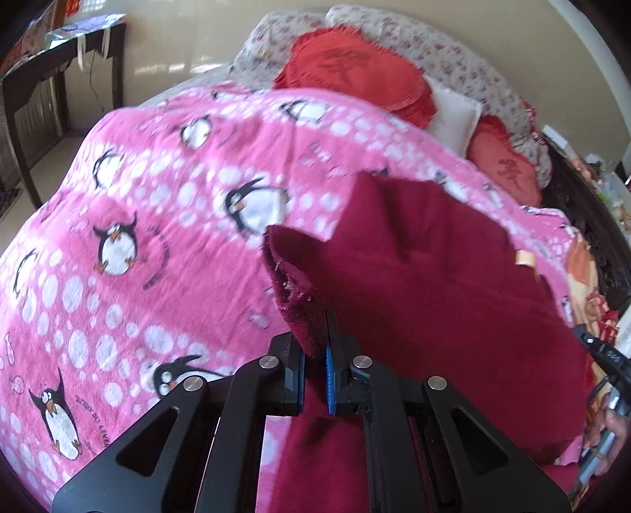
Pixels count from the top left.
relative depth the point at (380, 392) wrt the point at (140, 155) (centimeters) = -11.9
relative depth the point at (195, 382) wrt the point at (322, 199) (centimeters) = -12.4
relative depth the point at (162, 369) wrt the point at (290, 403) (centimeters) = 5.0
